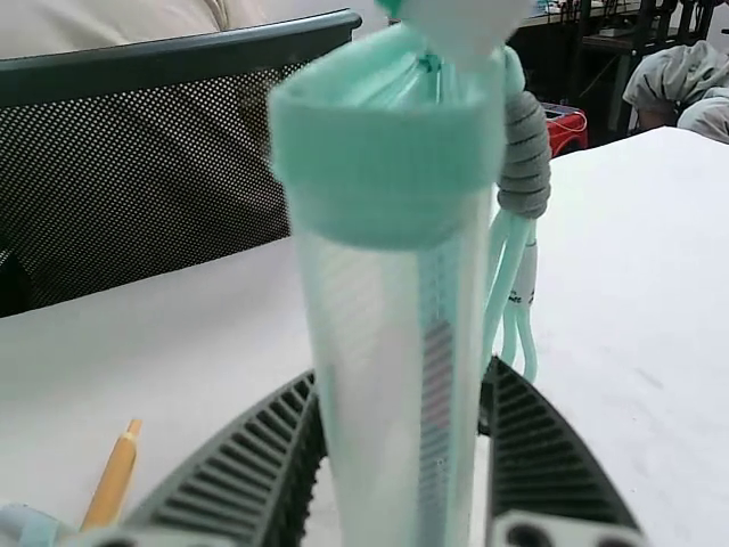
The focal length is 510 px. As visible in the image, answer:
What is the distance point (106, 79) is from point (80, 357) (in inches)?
7.24

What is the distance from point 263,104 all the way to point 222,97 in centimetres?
3.1

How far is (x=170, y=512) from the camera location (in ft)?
0.27

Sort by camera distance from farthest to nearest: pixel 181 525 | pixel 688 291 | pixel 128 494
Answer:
pixel 688 291 > pixel 128 494 > pixel 181 525

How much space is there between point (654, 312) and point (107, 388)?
34.8 cm

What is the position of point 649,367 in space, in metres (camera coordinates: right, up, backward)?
(0.164, -0.053, -0.296)

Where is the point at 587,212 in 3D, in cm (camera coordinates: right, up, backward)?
(19.6, 5.4, -45.4)

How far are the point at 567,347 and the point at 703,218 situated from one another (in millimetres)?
222

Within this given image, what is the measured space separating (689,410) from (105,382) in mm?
335

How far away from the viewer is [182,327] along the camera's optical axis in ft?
1.18

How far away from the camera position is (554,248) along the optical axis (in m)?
0.41

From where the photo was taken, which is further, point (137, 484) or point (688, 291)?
point (688, 291)

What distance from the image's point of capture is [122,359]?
1.106 ft

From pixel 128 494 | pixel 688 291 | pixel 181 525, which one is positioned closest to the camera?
pixel 181 525

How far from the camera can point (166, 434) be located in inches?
11.09

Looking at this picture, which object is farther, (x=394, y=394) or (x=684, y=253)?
(x=684, y=253)

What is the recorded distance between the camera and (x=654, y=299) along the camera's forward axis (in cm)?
34.7

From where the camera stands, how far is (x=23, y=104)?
1.086ft

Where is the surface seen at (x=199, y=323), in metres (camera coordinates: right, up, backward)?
(-0.116, -0.034, -0.362)

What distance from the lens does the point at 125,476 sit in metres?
0.25

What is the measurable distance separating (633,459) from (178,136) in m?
0.36

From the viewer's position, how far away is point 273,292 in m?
0.39
